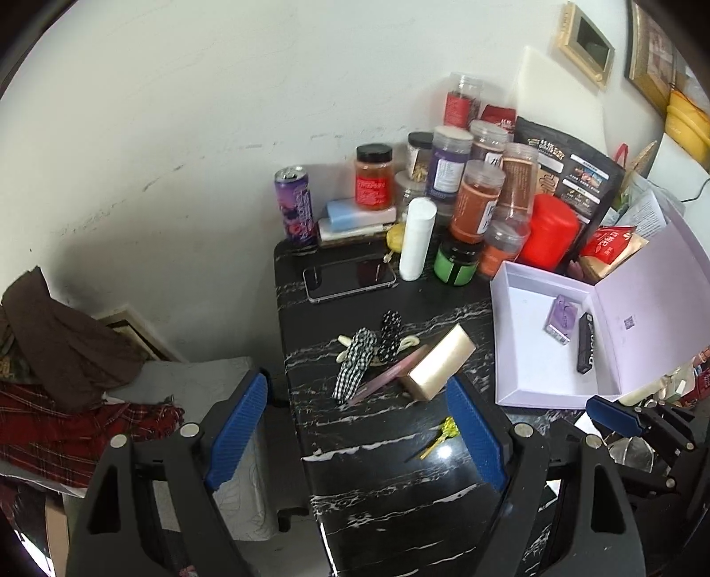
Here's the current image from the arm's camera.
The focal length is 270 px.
Operator: With x increasing toward the image's left edge, which of the red canister seen at (553, 223) or the white tube seen at (422, 211) has the smaller x?
Robot: The red canister
Operator: After mirroring the image left-to-right, would the white tube seen at (422, 211) sit to the left or right of the red canister seen at (553, 223)?
Robot: Right
Operator: If an object sitting exactly at the photo's centre swapped places with the box seen at (531, 373), which way would the box seen at (531, 373) move, left or right?
Robot: Left
